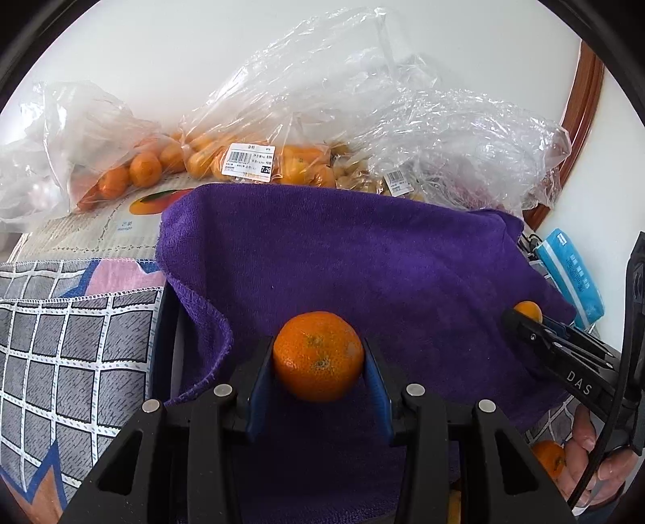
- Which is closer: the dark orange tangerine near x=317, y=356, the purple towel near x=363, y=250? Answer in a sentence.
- For the dark orange tangerine near x=317, y=356 versus the purple towel near x=363, y=250, closer to the camera is the dark orange tangerine.
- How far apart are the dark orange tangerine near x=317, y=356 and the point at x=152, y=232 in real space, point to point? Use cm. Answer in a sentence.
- Measured in 3D, the distance from the dark orange tangerine near x=317, y=356 to the point at x=152, y=232 is 17.6 cm.
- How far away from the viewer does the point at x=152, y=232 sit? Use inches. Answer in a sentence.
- In camera coordinates, the point at x=152, y=232 has a depth of 6.8 in.
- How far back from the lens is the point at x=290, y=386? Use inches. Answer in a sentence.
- The point at x=290, y=386 appears at a camera distance of 3.8 in.
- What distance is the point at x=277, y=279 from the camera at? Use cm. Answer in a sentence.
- The z-distance from the camera to the point at x=277, y=279 is 16.3 cm.
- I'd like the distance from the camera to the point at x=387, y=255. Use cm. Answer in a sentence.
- The camera is separated from the point at x=387, y=255 by 20.2 cm.
